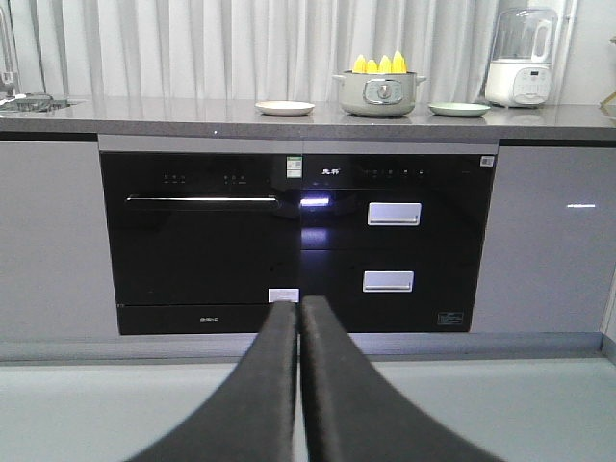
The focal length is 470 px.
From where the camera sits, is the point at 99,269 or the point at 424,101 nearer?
the point at 99,269

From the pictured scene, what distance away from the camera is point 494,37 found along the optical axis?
1.878 meters

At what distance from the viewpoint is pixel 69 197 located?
4.567 ft

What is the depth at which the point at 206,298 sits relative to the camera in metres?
1.524

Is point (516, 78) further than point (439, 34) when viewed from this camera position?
No

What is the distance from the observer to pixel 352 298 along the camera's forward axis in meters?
1.605

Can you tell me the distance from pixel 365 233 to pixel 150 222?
26.06 inches

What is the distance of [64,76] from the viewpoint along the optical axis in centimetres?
187.1

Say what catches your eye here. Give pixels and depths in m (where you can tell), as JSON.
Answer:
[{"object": "pot", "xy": [382, 95], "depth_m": 1.431}, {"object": "counter", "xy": [144, 115]}, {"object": "oven", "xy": [192, 241], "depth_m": 1.456}, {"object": "corn", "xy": [383, 64], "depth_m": 1.588}, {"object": "pale plate", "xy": [283, 109], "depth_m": 1.463}, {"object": "green plate", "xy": [459, 111], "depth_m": 1.513}]

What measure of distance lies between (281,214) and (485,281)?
73.5 centimetres

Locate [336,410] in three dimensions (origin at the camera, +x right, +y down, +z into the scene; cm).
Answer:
(0.6, 3.0, 7.3)

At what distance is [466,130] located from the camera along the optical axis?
138.2cm

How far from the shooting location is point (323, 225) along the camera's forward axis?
1466mm

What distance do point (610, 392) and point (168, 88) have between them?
1.914m

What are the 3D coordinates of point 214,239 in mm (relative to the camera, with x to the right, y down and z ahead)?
(-243, 85, 1458)

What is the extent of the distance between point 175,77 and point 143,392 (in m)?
1.157

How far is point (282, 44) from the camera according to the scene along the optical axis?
1879 millimetres

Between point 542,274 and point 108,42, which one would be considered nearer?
point 542,274
